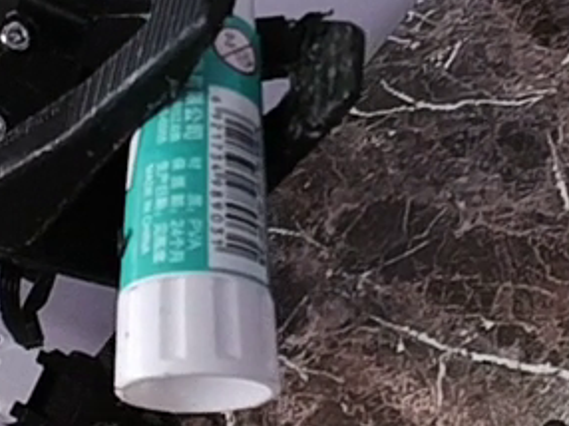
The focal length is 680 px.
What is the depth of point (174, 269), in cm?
9.0
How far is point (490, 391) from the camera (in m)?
0.406
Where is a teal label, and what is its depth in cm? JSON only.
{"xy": [195, 170], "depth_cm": 9.9}
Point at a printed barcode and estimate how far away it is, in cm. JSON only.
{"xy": [235, 140], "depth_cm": 10.5}
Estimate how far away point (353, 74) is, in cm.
11.5
